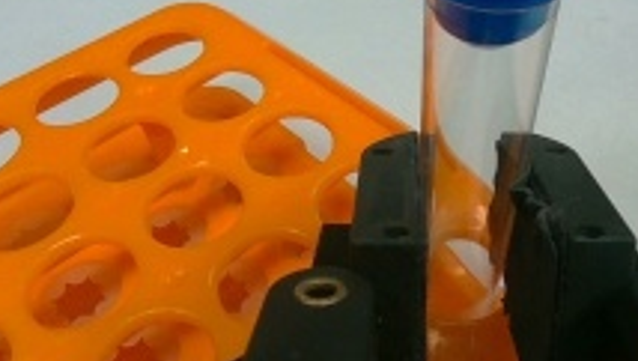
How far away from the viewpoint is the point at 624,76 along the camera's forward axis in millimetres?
205

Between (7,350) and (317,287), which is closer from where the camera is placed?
(317,287)

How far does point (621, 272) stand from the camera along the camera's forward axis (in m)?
0.07

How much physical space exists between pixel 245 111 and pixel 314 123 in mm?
17

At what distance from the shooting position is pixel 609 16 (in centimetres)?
22.7

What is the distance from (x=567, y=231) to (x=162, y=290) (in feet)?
0.23

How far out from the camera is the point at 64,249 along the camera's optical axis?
0.12 meters

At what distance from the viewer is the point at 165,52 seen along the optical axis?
7.12 inches

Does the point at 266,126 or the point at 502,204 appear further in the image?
the point at 266,126

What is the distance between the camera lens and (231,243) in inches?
4.60

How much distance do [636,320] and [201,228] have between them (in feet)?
0.27

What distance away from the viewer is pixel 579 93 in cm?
20.2

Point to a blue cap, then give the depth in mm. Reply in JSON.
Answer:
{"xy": [490, 34], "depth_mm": 56}

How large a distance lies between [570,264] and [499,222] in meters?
0.01

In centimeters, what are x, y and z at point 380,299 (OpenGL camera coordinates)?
(0.7, -1.4, -7.6)

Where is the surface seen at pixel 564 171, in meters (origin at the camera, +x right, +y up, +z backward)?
(0.033, 0.001, -0.085)

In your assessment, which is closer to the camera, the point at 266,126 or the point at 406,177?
the point at 406,177

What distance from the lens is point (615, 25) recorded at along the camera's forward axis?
0.22 m
